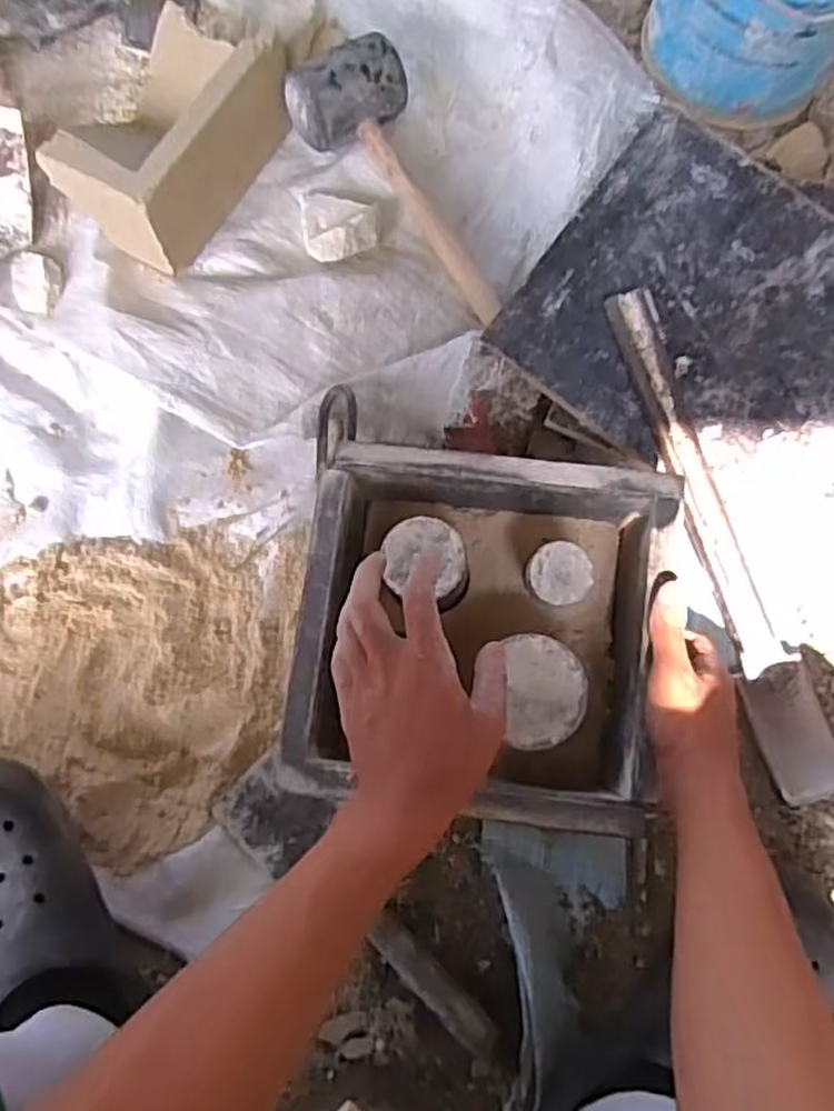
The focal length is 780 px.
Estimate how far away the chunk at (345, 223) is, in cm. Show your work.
Endpoints: (301, 228), (380, 228)
Real span ≈ 7.0 cm
Span in pixels = 380 − 301 = 79 px
Depth = focal length × real span / span in pixels = 780 × 7.0 / 79 = 69.1 cm
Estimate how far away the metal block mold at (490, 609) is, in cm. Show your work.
Endpoints: (346, 385), (301, 789)
Real span ≈ 29.2 cm
Span in pixels = √((346 − 301)² + (789 − 385)²) = 406 px
Depth = focal length × real span / span in pixels = 780 × 29.2 / 406 = 56.1 cm
